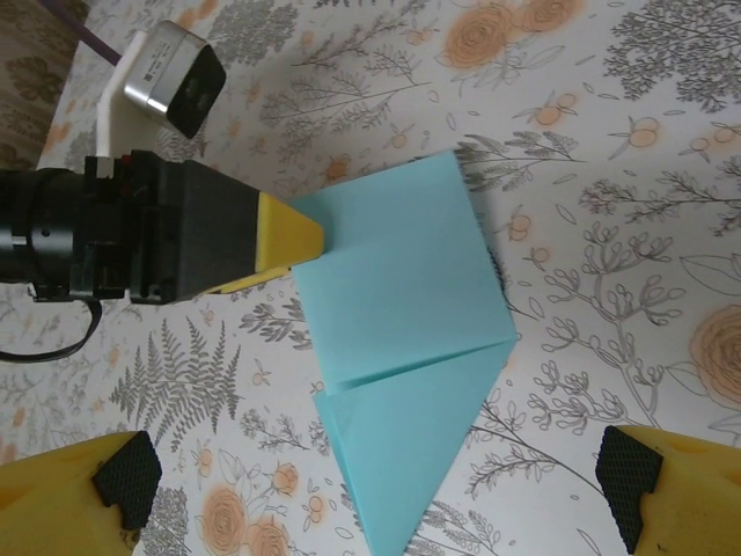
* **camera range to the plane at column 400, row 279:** 9.0 inches
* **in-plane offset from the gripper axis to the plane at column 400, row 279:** 0.5 inches to the right; 1.0 inches down
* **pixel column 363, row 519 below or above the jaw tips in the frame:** below
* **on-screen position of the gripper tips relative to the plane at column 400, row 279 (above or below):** below
